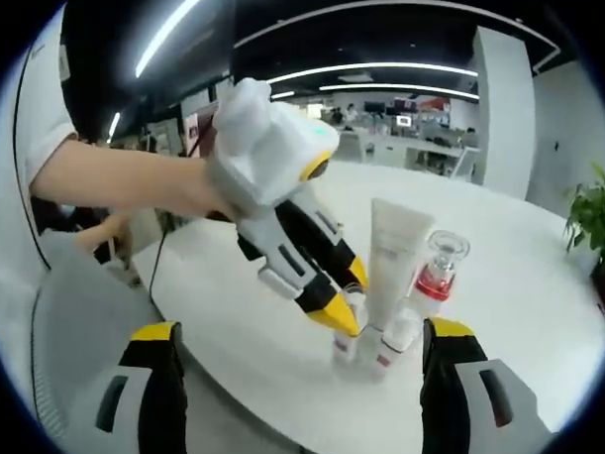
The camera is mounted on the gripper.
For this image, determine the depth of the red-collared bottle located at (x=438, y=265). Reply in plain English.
The red-collared bottle located at (x=438, y=265) is at a depth of 153 mm.

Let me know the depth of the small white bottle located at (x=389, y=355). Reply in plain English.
Relative to the camera, the small white bottle located at (x=389, y=355) sits at a depth of 158 mm.

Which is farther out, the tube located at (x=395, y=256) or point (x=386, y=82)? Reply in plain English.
Between the tube located at (x=395, y=256) and point (x=386, y=82), the one lying at greater depth is point (x=386, y=82).

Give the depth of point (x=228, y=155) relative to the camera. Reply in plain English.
From where the picture was taken, point (x=228, y=155) is about 115 mm away.

